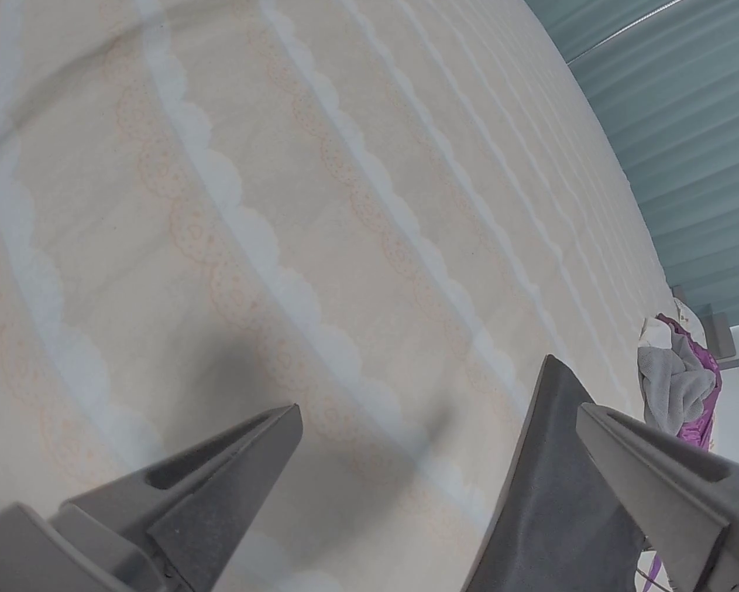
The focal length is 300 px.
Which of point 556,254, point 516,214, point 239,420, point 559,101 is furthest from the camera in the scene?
point 559,101

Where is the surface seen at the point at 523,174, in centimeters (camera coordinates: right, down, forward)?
(14.9, -12.0, 25.9)

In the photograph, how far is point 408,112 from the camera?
0.19 metres

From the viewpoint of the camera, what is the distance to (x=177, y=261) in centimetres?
10.4

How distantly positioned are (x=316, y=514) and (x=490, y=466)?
0.346 feet

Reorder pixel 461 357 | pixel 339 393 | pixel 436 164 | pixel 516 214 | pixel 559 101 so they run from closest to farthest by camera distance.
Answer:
pixel 339 393, pixel 461 357, pixel 436 164, pixel 516 214, pixel 559 101

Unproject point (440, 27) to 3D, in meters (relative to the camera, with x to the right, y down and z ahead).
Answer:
(0.062, -0.288, 0.246)

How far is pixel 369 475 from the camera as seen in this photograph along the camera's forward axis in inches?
4.88

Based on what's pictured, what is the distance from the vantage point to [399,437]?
0.446 ft

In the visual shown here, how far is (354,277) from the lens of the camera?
0.467 ft

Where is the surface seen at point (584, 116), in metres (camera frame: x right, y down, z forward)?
(0.585, -0.504, 0.619)

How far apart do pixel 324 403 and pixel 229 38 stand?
185 mm

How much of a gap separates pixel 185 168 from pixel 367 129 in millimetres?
102

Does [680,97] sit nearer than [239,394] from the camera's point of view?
No

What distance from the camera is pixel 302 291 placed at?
0.421ft

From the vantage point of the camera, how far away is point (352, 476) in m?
0.12

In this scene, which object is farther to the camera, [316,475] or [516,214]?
[516,214]

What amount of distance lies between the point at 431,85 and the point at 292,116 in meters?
0.14

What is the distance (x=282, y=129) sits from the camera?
136 mm

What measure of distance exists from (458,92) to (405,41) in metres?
0.07

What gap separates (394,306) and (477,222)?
9.8cm

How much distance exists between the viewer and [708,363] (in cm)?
35.5

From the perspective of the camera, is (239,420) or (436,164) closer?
(239,420)
